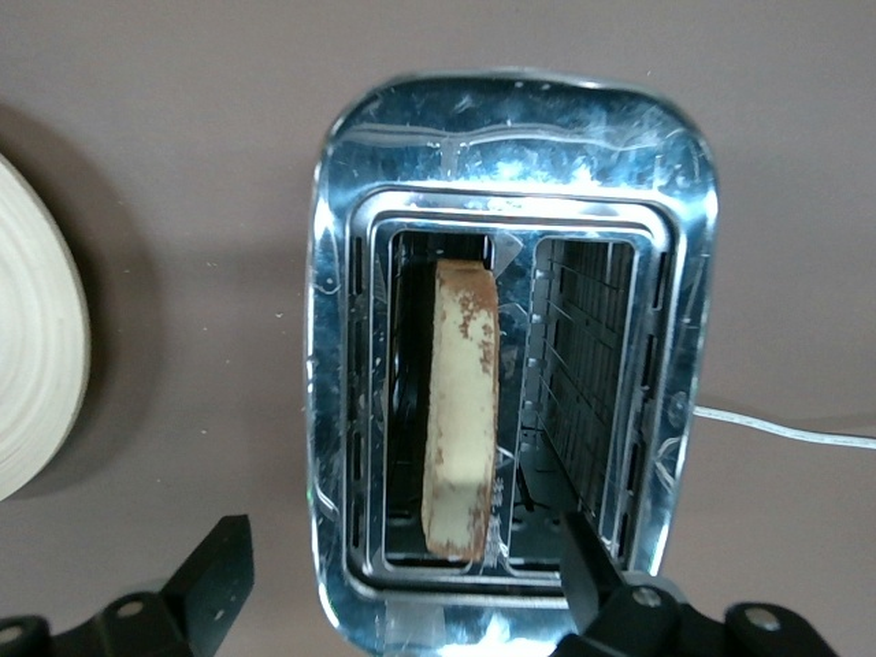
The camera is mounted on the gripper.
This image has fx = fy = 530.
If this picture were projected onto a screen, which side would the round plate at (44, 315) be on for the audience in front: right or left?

Left.

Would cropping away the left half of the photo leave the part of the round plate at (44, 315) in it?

No.

